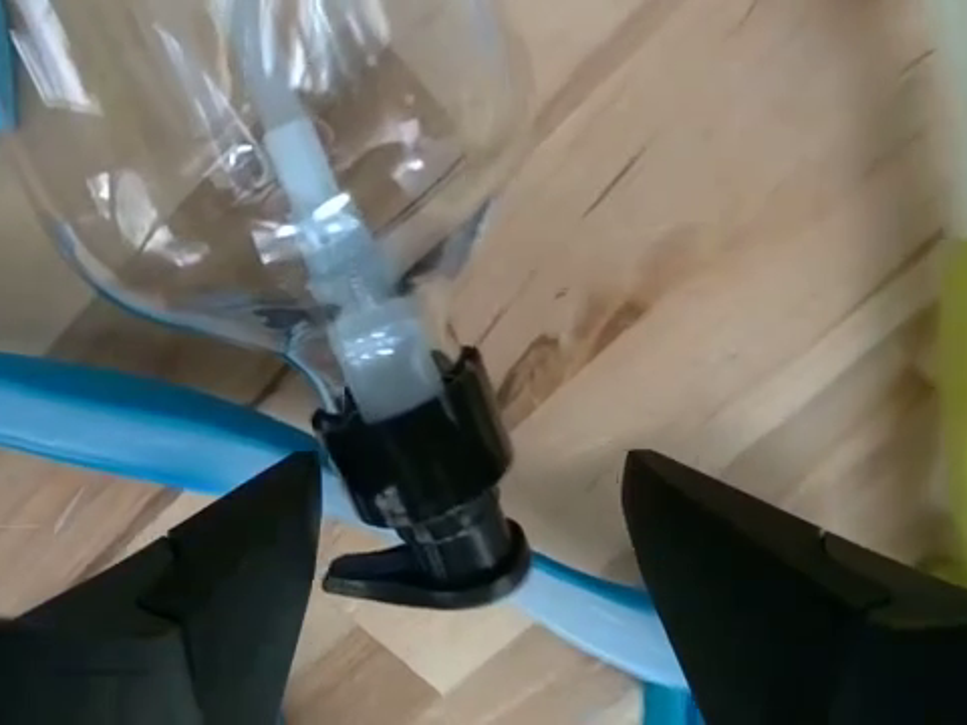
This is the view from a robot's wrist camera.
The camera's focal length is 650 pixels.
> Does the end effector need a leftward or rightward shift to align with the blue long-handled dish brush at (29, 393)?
Left
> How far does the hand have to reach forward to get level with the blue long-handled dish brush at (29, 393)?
2 cm
